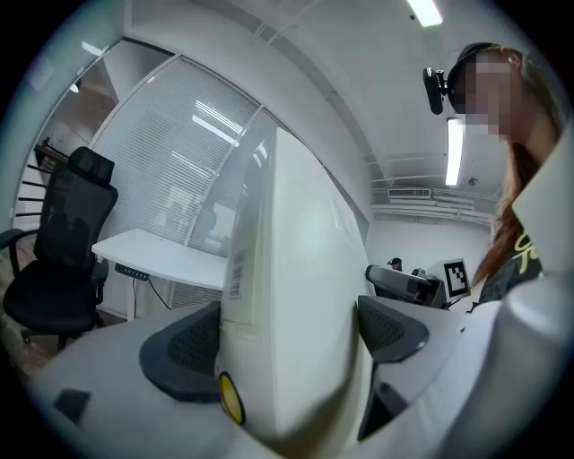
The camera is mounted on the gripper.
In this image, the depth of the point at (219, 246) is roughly 1.1 meters.
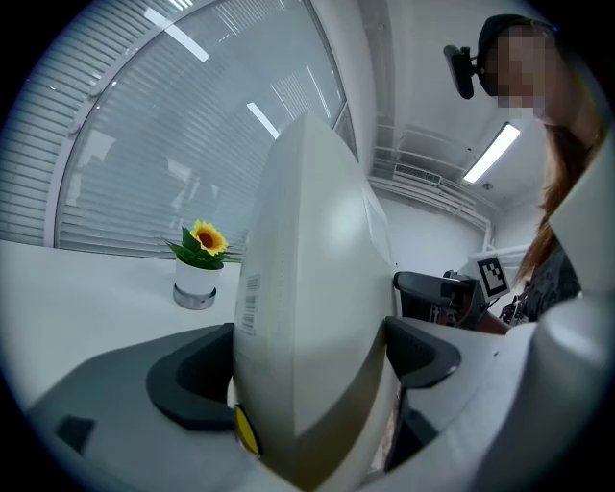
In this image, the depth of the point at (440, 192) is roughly 2.2 meters.
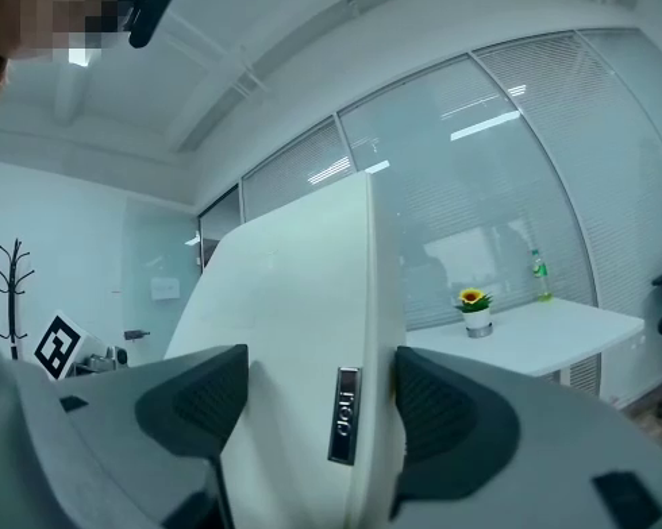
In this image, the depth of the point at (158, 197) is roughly 1.8 meters.
